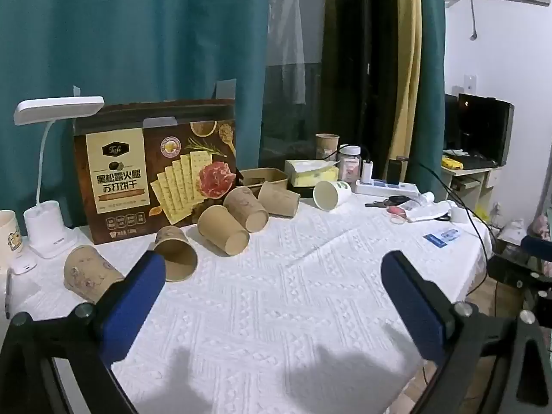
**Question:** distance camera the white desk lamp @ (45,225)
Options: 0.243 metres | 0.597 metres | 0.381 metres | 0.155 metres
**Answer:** 0.381 metres

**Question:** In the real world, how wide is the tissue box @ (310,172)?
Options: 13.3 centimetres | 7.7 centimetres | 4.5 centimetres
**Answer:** 7.7 centimetres

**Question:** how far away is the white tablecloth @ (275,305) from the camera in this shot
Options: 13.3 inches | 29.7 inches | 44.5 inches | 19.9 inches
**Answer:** 13.3 inches

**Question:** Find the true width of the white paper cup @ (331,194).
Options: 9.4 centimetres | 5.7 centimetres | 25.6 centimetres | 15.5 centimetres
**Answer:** 9.4 centimetres

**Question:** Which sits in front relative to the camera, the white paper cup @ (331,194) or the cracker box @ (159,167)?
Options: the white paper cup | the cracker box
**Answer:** the cracker box

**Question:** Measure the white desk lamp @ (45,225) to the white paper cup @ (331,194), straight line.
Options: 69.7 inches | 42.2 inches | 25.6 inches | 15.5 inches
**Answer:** 25.6 inches

